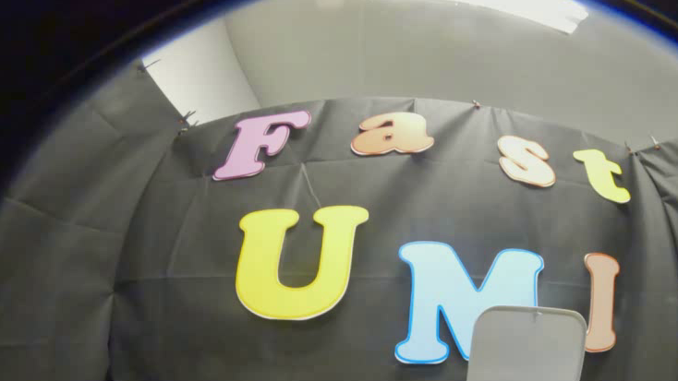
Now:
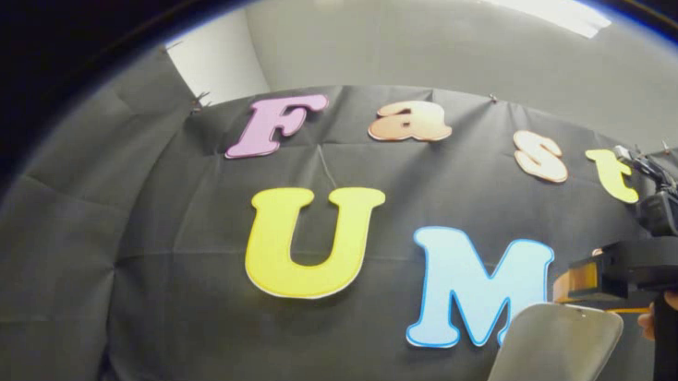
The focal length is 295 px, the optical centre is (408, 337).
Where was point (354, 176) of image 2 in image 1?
[338, 194]
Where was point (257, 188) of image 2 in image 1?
[244, 210]
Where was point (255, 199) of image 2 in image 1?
[242, 222]
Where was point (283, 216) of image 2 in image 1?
[269, 238]
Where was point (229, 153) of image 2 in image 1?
[216, 175]
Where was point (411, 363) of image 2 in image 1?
[401, 380]
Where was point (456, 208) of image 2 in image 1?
[442, 220]
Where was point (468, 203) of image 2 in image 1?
[454, 215]
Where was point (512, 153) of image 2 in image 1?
[496, 160]
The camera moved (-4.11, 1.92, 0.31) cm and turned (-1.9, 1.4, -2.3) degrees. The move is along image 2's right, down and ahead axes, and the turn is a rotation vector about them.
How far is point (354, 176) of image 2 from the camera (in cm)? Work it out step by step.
In image 1: (338, 194)
Lens distortion: too large to triangulate
Estimated depth ≈ 61.9 cm
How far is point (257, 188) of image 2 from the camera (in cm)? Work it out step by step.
In image 1: (244, 210)
Lens distortion: too large to triangulate
Estimated depth ≈ 59.2 cm
